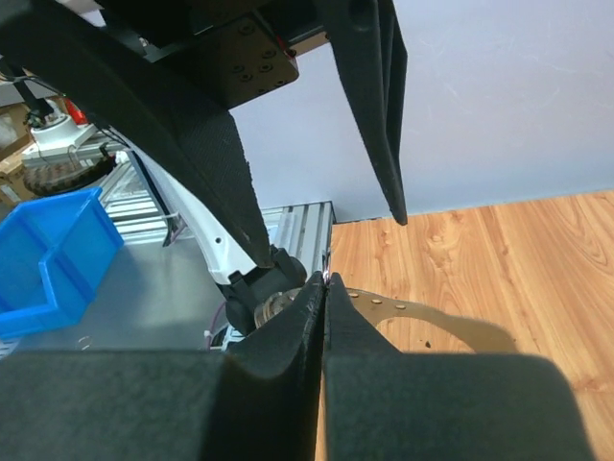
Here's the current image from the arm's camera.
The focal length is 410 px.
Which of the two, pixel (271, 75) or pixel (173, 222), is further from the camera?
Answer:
pixel (173, 222)
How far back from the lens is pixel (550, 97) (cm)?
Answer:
59.4
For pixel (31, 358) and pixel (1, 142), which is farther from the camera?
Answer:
pixel (1, 142)
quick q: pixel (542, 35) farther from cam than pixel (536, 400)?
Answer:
yes
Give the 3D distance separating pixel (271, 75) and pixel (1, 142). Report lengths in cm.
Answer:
387.4
